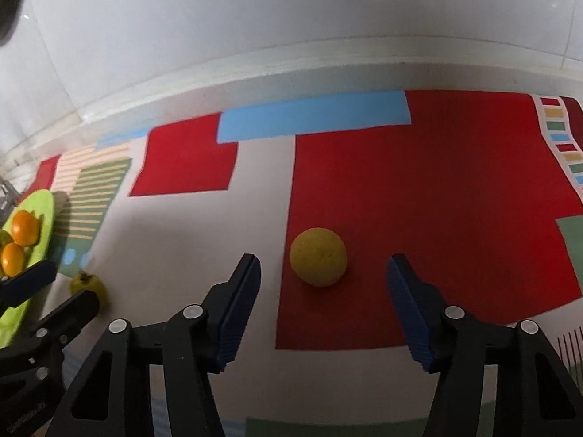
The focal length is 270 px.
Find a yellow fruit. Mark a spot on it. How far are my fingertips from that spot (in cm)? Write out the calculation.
Where the fingertips would meet: at (325, 260), depth ≈ 12.9 cm
Yellow fruit: at (318, 251), depth ≈ 12.4 cm
Ahead = object depth - fingertip depth = 12.4 - 12.9 = -0.5 cm
Right of the fingertips ≈ -0.3 cm
Down from the fingertips ≈ -0.6 cm
Distance = √(ahead² + right² + down²) = √((-0.5)² + (-0.3)² + (-0.6)²) = 0.8 cm
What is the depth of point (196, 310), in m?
0.07
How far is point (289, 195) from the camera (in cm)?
17.8
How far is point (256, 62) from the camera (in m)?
0.22
